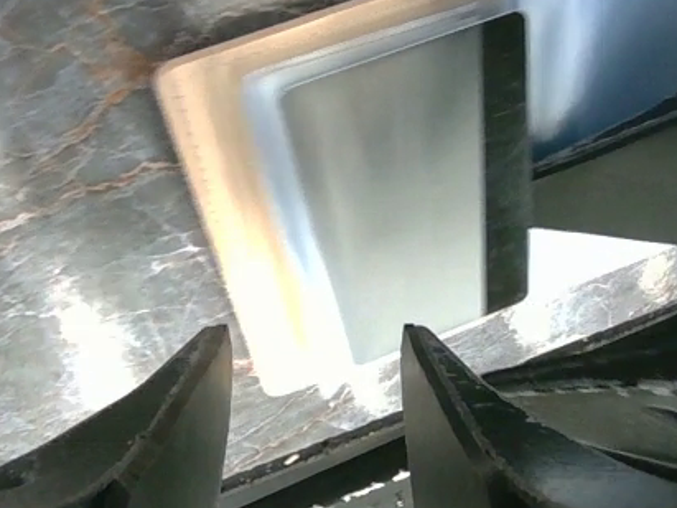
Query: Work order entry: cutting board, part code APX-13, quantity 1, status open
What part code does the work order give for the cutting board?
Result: The part code for the cutting board is APX-13.
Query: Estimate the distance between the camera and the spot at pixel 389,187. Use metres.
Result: 0.172
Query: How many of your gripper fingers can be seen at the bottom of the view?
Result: Two fingers
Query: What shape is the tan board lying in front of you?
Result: Rectangular with rounded corners
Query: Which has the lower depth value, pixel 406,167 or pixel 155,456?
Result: pixel 155,456
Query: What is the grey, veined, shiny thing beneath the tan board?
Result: It is a marble-look surface, like a countertop.
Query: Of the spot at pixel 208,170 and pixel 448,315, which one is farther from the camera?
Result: pixel 448,315
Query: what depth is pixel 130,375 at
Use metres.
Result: 0.181
